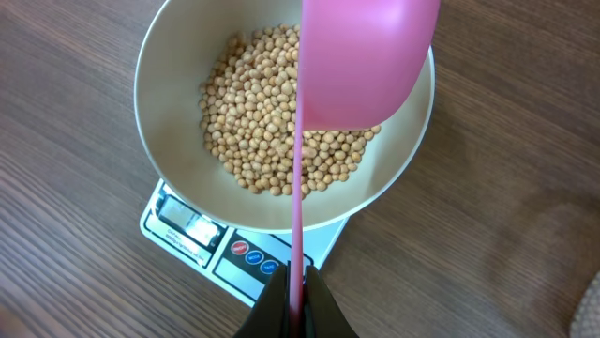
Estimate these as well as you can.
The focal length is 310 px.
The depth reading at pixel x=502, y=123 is 24.8 cm.
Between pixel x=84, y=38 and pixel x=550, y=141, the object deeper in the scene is pixel x=84, y=38.
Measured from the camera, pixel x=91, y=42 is 30.1 cm away.
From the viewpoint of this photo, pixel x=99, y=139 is 28.9 cm away.
